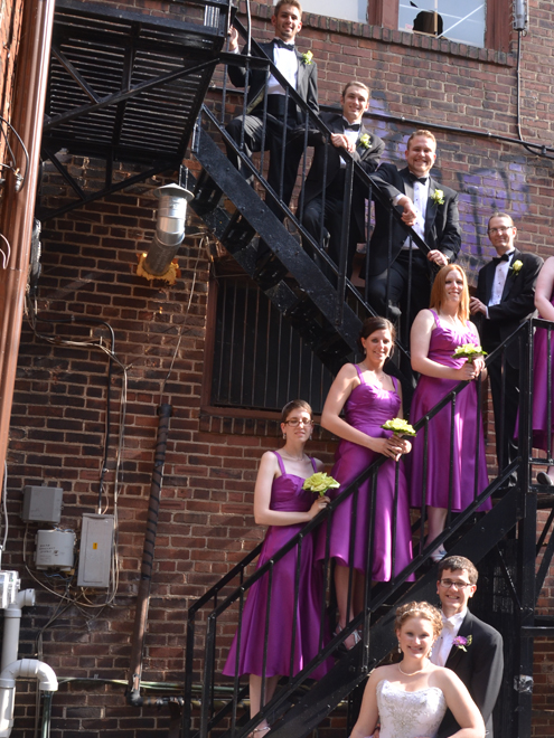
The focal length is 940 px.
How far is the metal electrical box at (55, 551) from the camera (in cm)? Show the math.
Edges: (56, 528), (55, 567)
Actual size ≈ 24.6 cm
Size in the image = √((56 − 55)² + (567 − 528)²) = 39 px
Depth = focal length × actual size ÷ size in the image = 940 × 24.6 ÷ 39 = 592.9 cm
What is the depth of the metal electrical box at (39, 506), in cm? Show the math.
Edges: (22, 504), (61, 504)
Actual size ≈ 24.5 cm
Size in the image = 61 − 22 = 39 px
Depth = focal length × actual size ÷ size in the image = 940 × 24.5 ÷ 39 = 590.5 cm
